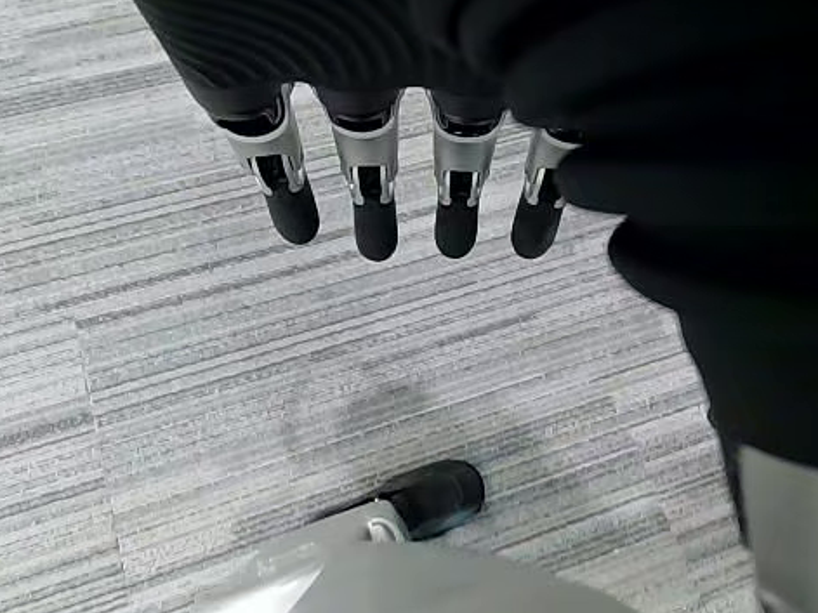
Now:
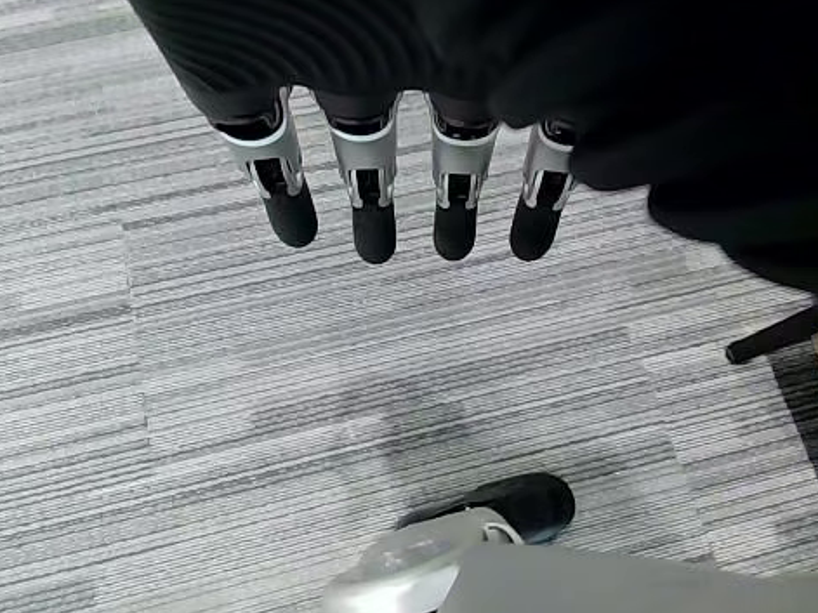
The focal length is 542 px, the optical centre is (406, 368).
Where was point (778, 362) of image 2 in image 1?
hidden
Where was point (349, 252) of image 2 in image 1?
[327, 337]
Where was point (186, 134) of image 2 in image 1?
[140, 218]
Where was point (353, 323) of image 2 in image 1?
[336, 414]
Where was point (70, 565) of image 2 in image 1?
out of view
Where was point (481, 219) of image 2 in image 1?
[461, 293]
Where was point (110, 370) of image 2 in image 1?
[73, 488]
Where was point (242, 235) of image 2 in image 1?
[210, 326]
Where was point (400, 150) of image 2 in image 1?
hidden
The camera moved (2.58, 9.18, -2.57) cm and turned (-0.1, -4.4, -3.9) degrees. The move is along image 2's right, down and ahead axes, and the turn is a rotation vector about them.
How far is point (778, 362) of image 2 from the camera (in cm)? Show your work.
In image 1: hidden, so can't triangulate
Depth by eye ≈ 58.5 cm
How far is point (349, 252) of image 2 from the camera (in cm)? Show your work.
In image 1: (327, 337)
Lens distortion: small
Corrected for the turn = (327, 337) rotated by (0.1, 4.4, 3.9) degrees = (371, 332)
Parallax in y = 332 − 252 = 80 px
Pixels from centre = 332 − 368 = -36 px
Depth = (focal length × move down − pixels from centre × move ahead) ÷ parallax = (542 × 9.18 − (-36) × (-2.57)) ÷ 80 = (4975.56 − 92.52) ÷ 80 = 4883.04 ÷ 80 = 61.0 cm
